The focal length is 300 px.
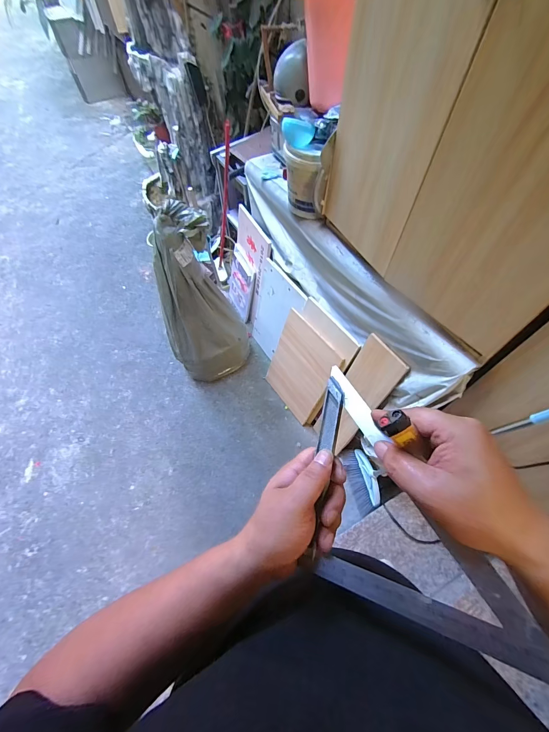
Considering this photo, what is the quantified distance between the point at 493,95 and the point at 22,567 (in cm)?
257.1

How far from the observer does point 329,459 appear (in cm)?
30.5

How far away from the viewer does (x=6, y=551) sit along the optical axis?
1.646m

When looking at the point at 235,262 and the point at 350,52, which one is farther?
the point at 235,262

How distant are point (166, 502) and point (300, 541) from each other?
1599 mm

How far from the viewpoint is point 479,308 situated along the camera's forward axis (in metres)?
0.792

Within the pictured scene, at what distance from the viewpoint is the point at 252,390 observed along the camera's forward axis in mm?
1900

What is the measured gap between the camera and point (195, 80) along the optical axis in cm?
189.4

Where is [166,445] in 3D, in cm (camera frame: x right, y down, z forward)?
(-64.2, 47.1, 178.5)

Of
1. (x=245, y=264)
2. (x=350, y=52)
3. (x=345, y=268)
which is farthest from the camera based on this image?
(x=245, y=264)

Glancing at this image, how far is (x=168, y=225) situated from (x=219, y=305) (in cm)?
45.0

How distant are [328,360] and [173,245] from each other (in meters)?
0.859

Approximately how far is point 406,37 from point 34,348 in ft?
8.716

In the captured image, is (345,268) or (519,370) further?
(345,268)

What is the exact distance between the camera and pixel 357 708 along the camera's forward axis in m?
0.203

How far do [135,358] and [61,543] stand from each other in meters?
1.137

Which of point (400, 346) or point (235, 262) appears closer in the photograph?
point (400, 346)

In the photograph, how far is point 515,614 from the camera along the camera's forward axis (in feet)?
0.695

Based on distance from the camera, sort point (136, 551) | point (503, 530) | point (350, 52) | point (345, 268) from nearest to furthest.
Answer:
point (503, 530) < point (350, 52) < point (345, 268) < point (136, 551)

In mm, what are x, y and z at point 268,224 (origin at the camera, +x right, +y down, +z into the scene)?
(-29, -748, 1589)

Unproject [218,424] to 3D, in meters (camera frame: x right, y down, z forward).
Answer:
(-0.335, 0.353, 1.813)

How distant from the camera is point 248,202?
66.90 inches

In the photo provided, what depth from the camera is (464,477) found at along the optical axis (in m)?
0.220
